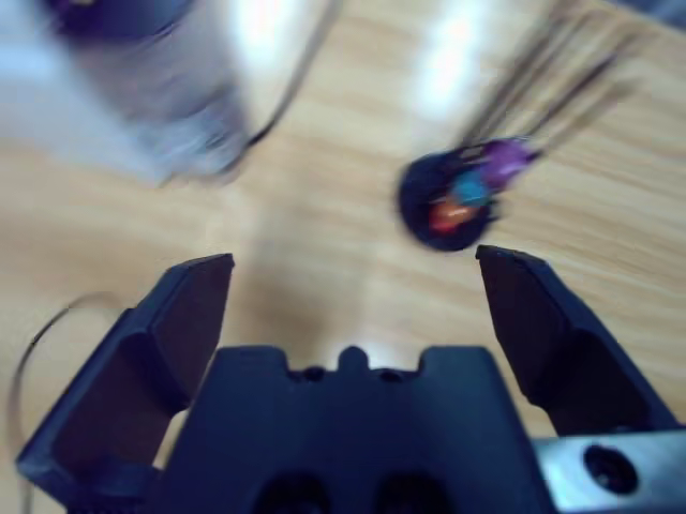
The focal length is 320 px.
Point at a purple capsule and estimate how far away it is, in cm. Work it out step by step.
Position in the image: (508, 155)
Edge pixels: (487, 146), (517, 175)
Apparent span = sqrt((517 - 487)**2 + (175 - 146)**2) = 42 px
Physical span ~ 3.0 cm
Depth = focal length * physical span / apparent span = 320 * 3.0 / 42 = 22.9 cm
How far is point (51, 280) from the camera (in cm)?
29.5
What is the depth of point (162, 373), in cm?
7.9
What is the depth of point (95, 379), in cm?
6.2
